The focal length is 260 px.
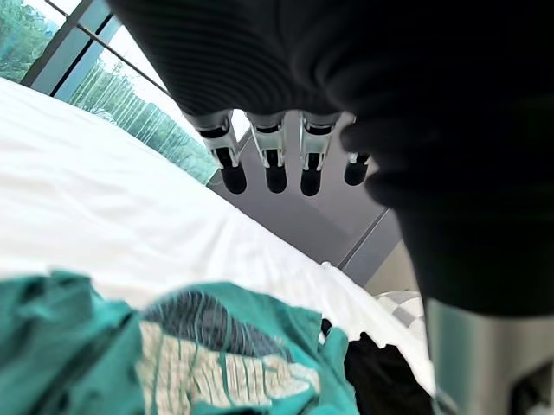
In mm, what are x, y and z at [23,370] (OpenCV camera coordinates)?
(-114, 68, 113)

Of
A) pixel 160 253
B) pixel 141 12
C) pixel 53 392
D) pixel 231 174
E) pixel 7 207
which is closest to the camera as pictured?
pixel 141 12

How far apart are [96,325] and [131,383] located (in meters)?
0.037

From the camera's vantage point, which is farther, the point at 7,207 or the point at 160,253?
the point at 160,253

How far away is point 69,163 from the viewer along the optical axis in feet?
1.234

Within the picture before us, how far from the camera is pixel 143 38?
0.229 feet

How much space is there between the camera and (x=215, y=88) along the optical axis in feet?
0.271

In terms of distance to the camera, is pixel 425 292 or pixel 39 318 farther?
pixel 39 318

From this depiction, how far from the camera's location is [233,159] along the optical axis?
6.37 inches

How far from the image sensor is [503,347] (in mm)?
59

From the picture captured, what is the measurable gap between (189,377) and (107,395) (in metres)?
0.048

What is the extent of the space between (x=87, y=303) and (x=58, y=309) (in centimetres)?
1.4

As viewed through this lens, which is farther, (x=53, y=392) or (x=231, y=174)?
(x=231, y=174)

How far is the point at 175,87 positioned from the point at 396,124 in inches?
2.74

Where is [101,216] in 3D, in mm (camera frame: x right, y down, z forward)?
(-224, 1, 322)

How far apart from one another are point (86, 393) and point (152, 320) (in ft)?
0.176

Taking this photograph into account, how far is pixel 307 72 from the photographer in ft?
0.204

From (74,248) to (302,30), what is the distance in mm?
287

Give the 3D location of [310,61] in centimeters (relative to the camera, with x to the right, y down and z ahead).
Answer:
(0.6, -3.4, 5.9)

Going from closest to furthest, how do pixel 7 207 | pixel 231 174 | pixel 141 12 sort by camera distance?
pixel 141 12 < pixel 231 174 < pixel 7 207

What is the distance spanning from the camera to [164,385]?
149mm

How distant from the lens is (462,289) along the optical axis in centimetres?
6.0

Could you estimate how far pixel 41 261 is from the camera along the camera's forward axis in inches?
8.37
